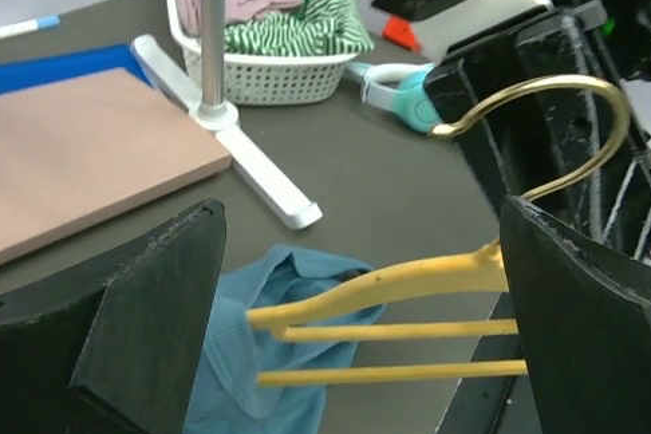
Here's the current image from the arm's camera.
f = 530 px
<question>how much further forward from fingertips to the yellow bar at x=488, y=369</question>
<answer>1.3 cm</answer>
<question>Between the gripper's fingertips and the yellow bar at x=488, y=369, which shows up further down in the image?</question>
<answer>The yellow bar at x=488, y=369</answer>
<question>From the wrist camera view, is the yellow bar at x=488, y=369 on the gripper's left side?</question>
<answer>No</answer>
